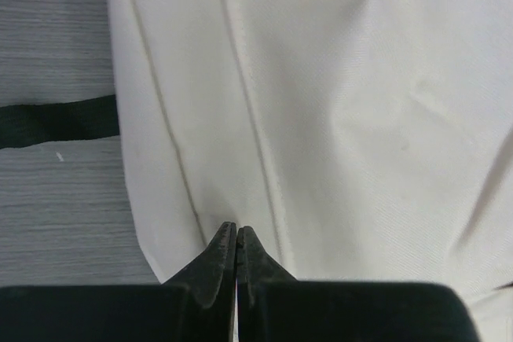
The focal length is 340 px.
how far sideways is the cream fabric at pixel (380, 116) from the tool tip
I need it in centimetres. 8.4 to the right
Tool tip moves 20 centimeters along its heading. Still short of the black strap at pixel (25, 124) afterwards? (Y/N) N
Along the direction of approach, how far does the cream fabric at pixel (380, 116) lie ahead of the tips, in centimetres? 7.7
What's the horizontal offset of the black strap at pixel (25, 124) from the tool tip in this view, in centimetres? 13.3 to the left
